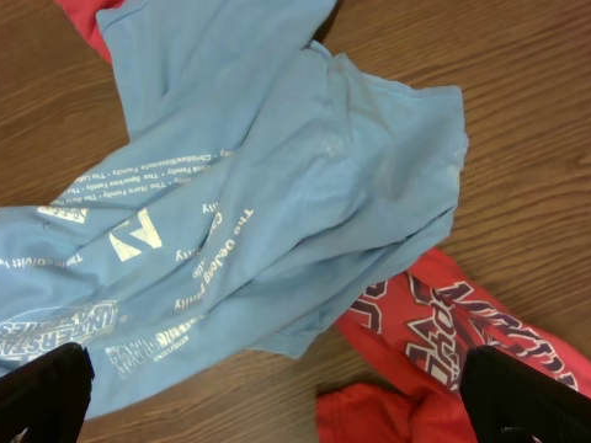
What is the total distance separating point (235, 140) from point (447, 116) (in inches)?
6.82

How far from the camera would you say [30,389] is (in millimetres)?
70

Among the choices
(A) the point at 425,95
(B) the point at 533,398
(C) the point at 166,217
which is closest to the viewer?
(B) the point at 533,398

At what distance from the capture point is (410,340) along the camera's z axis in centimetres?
31.1

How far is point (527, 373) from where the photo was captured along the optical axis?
7.7 cm

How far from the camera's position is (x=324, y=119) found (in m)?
0.301

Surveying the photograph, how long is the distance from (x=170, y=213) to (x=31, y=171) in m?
0.148

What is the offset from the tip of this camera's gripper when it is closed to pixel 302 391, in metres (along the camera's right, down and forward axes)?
(0.010, 0.105, 0.232)

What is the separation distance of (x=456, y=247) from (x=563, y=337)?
0.110 meters

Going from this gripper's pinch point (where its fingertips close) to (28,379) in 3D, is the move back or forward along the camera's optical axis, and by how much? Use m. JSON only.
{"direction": "back", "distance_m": 0.024}

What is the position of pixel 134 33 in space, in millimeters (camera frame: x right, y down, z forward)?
(-141, -165, 341)

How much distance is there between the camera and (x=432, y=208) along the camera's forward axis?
299 mm

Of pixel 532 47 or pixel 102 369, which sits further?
pixel 532 47

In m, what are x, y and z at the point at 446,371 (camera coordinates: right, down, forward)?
(0.112, 0.112, 0.303)

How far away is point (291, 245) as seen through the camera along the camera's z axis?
0.960 ft

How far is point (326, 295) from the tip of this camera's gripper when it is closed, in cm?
20.5

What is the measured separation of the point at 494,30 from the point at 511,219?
0.168 m

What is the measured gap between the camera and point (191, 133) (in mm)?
334

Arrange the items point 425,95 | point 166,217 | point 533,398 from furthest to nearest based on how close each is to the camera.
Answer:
1. point 425,95
2. point 166,217
3. point 533,398

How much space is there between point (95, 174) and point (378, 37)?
0.890 feet

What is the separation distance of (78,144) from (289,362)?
0.871ft

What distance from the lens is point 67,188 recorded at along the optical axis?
1.066 ft

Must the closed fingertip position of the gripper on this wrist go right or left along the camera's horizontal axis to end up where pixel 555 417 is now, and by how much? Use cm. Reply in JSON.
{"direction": "right", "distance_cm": 4.7}

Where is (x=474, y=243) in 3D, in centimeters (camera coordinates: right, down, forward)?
(14.8, 1.8, 33.8)

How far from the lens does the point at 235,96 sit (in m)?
0.347

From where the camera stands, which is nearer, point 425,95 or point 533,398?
point 533,398

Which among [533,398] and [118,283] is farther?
[118,283]
